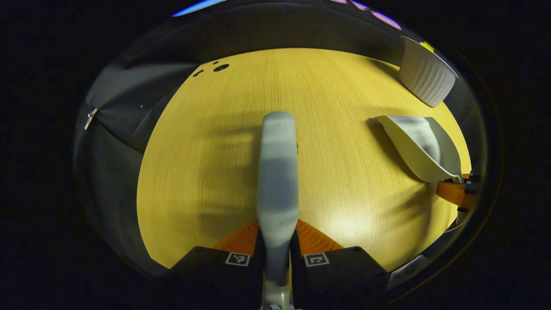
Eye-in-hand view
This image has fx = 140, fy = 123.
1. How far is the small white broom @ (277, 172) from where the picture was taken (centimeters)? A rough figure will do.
Approximately 12 centimeters.
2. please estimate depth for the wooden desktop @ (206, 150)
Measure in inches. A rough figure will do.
Approximately 8 inches.
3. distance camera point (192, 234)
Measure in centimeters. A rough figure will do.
Approximately 15 centimeters.
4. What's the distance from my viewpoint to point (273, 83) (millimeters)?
Approximately 259 millimeters.
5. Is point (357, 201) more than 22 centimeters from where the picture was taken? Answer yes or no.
No.
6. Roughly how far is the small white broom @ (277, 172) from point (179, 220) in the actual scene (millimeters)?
Approximately 192 millimeters.
